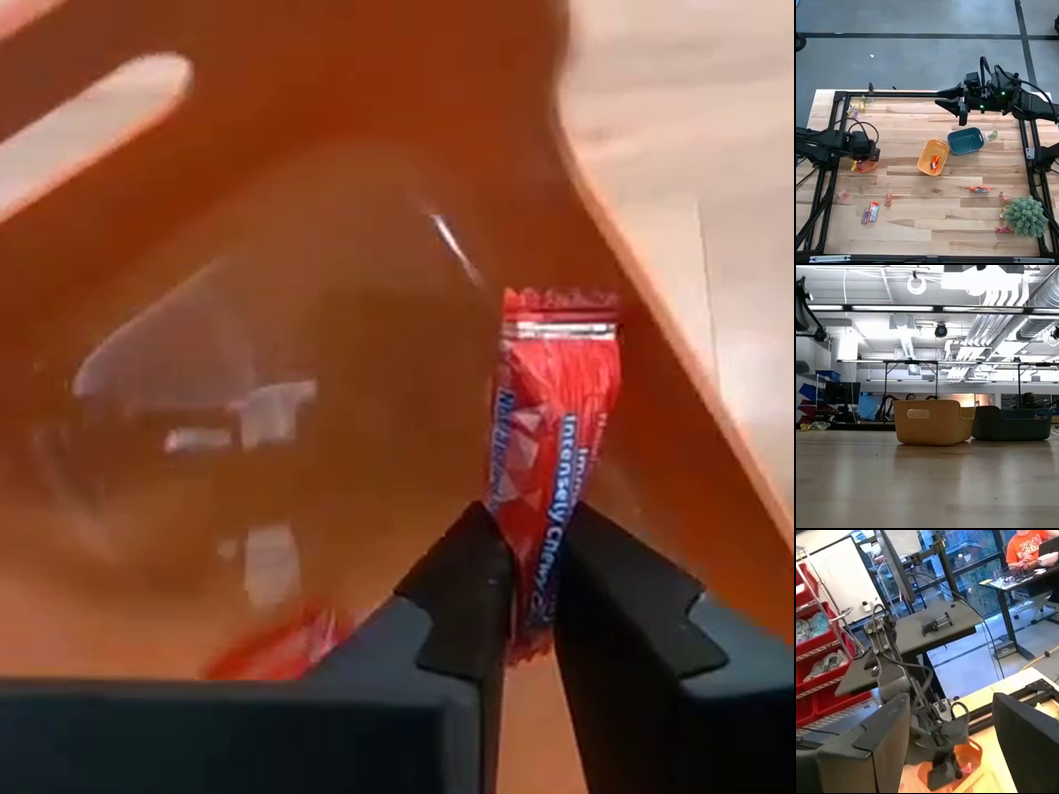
<question>Relative to where the hand is now, is the orange bin located at (150,356) left or right?</question>
<answer>left</answer>
<question>the depth at the orange bin located at (150,356)?</question>
<answer>12.4 centimetres</answer>
<question>Up or down in the image to point at the orange bin located at (150,356)?</question>
<answer>up</answer>
